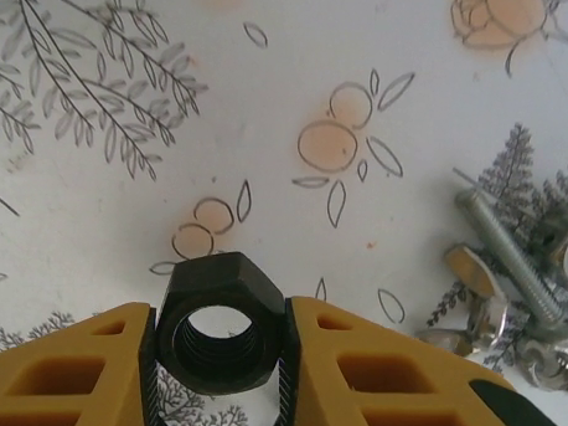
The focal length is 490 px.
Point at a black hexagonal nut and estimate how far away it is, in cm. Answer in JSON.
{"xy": [218, 283], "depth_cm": 8.7}
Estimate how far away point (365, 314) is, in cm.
11.4
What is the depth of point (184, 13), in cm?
10.2
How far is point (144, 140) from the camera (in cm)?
10.7
